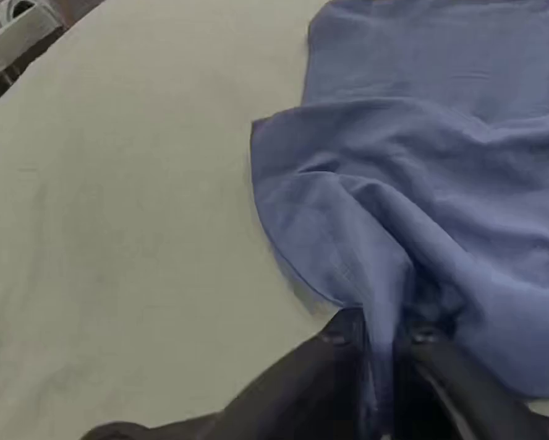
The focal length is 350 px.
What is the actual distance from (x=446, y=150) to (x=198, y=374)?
0.144 meters

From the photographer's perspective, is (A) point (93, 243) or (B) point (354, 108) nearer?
(B) point (354, 108)

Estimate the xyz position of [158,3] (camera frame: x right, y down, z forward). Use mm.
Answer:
(-241, -382, 563)

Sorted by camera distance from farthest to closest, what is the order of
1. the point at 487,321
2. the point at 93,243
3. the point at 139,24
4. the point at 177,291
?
the point at 139,24, the point at 93,243, the point at 177,291, the point at 487,321

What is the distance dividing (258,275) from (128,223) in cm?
9.8

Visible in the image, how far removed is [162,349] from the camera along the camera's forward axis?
0.150 metres

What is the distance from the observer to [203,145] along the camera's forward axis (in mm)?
226

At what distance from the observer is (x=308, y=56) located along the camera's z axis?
25.3cm

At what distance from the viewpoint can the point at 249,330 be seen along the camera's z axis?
0.468ft

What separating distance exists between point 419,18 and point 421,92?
106 mm

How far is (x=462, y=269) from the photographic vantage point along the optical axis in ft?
0.364

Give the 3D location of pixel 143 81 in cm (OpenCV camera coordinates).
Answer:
(-14.0, -13.1, 33.0)

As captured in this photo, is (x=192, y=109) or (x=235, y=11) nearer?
(x=192, y=109)

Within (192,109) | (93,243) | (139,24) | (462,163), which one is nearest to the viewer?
(462,163)

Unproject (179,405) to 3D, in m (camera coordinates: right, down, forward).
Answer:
(-0.042, 0.075, 0.133)

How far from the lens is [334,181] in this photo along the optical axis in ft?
0.495

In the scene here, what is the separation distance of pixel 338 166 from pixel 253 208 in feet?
0.155

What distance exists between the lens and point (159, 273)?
17.5cm

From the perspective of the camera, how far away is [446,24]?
0.703ft

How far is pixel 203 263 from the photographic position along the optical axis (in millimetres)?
170

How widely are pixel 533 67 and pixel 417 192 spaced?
4.73 inches

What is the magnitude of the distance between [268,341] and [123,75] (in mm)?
353

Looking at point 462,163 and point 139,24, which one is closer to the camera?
point 462,163
